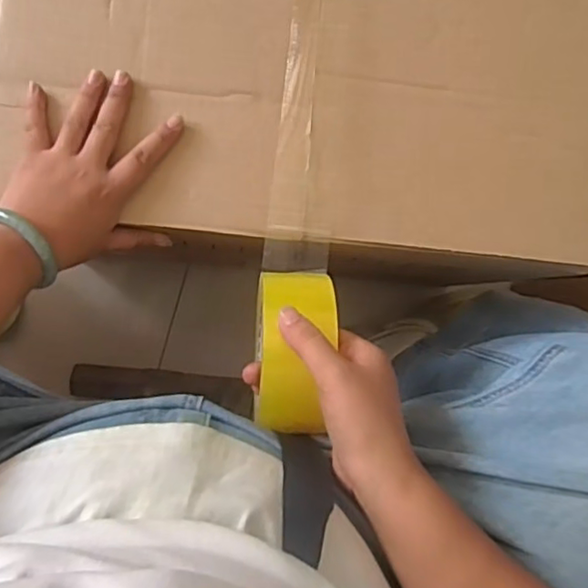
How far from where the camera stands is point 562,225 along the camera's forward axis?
1.691ft

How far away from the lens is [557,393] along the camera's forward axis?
441 millimetres

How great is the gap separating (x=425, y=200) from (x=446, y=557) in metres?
0.265

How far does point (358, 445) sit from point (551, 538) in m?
0.140

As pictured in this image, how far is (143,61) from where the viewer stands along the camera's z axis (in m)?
0.468

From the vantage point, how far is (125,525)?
31.6 centimetres

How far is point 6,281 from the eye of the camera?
0.391 meters

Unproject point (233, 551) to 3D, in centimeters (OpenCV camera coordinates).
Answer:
(-3.0, 12.3, 30.7)

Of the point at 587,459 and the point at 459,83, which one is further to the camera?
the point at 459,83

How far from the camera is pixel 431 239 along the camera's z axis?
496mm

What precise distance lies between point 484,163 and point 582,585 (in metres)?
0.308

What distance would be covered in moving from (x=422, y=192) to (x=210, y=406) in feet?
0.797

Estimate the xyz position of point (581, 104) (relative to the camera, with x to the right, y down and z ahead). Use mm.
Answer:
(245, -164, 513)

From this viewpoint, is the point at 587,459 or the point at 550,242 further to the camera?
the point at 550,242

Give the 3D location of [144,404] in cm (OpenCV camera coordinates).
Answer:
(-9.6, 6.9, 39.4)

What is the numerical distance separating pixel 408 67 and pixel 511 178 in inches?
5.02

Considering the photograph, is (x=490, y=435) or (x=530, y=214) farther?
(x=530, y=214)

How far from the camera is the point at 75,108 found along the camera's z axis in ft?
1.471

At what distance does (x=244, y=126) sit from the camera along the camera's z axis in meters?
0.478

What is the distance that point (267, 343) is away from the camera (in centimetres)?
41.0

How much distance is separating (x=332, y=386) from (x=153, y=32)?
1.036ft

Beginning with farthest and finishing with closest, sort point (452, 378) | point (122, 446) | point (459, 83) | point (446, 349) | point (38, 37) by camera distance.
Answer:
point (446, 349), point (452, 378), point (459, 83), point (38, 37), point (122, 446)

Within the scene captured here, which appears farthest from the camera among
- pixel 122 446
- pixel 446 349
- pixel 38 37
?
pixel 446 349
